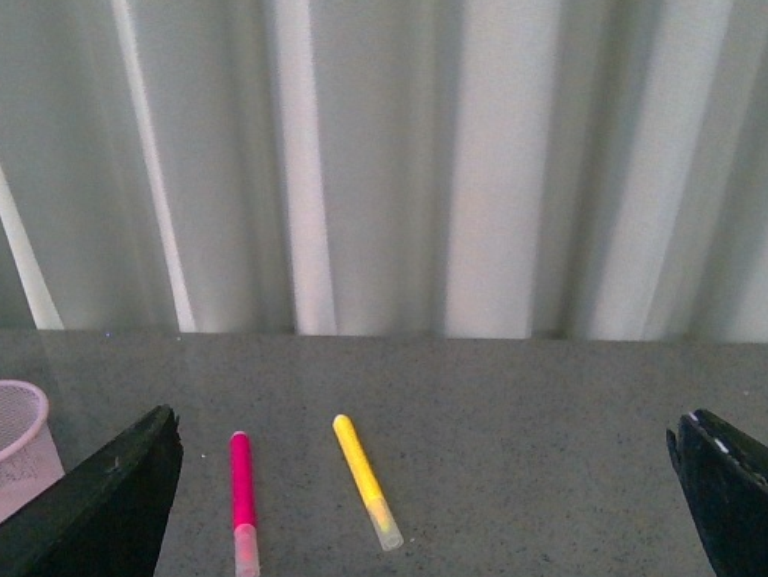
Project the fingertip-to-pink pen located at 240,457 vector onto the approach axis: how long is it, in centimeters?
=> roughly 27.3 cm
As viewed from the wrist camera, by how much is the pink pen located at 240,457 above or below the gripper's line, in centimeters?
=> 28.6 cm down
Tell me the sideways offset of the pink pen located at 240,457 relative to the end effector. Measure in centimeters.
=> 11.0 cm to the left
